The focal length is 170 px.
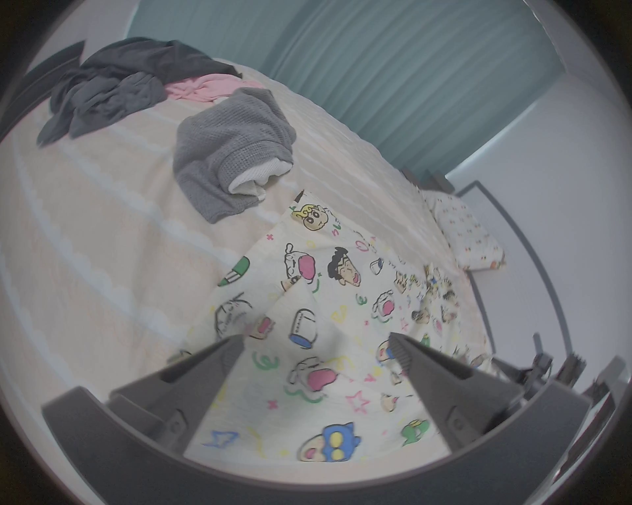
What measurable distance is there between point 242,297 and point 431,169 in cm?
190.9

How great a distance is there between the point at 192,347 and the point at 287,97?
2.978ft

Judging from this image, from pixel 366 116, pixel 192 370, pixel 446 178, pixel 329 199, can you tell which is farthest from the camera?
pixel 446 178

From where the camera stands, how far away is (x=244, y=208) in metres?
0.181

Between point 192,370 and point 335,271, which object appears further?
point 335,271

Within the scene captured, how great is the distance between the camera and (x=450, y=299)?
0.372m

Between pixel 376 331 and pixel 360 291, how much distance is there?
0.181ft

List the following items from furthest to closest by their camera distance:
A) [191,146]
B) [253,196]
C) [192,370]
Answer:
[253,196] > [191,146] > [192,370]

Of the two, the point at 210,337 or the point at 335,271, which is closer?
the point at 210,337

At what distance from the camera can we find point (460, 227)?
0.822 meters

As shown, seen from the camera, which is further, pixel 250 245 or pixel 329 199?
pixel 329 199

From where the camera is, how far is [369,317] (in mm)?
201

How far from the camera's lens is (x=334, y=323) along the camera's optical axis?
169 mm

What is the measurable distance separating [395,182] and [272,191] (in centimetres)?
74.2

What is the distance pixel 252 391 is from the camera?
93 millimetres

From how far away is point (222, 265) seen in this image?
0.141 m

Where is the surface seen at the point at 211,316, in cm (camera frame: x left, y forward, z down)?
(7.8, 11.1, 4.8)

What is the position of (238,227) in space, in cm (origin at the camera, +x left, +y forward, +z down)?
(8.2, 17.1, -2.7)

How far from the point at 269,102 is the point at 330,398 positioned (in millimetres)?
408

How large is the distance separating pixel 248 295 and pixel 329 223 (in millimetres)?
135

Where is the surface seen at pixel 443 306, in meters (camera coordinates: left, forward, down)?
(-0.316, 0.349, 0.134)

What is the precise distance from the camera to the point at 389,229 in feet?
1.244

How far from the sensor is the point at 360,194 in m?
0.395
